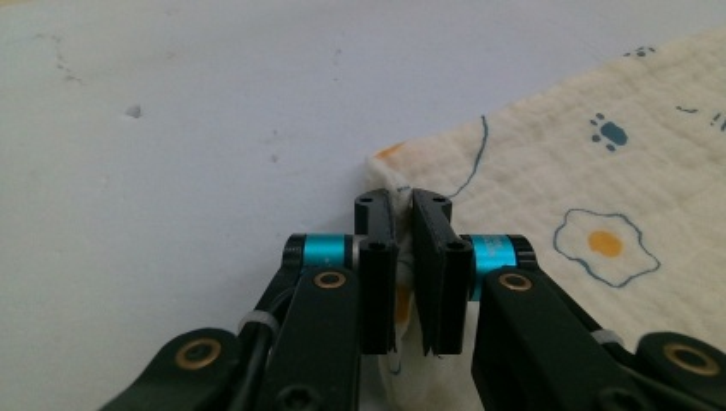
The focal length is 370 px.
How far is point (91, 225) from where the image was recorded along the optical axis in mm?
114

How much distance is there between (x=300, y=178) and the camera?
126mm

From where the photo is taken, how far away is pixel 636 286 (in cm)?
11.0

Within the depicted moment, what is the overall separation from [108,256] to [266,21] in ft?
0.402

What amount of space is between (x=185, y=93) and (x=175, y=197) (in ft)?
0.162

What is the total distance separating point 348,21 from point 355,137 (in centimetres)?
7.2

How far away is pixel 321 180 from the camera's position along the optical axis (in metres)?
0.126

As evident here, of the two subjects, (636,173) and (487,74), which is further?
(487,74)

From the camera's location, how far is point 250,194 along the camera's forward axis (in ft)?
0.401

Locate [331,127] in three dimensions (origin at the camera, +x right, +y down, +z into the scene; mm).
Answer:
(-12, -29, 139)

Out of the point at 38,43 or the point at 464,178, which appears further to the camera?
the point at 38,43

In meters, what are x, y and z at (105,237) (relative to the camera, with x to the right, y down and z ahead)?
(-0.079, 0.010, 0.112)

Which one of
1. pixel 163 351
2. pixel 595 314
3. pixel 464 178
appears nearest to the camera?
pixel 163 351

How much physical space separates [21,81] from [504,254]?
188 millimetres

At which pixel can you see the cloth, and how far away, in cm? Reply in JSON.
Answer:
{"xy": [600, 187], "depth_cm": 12.9}

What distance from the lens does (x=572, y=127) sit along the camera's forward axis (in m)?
0.143

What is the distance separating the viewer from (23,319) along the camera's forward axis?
0.325 ft

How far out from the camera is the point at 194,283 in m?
0.106
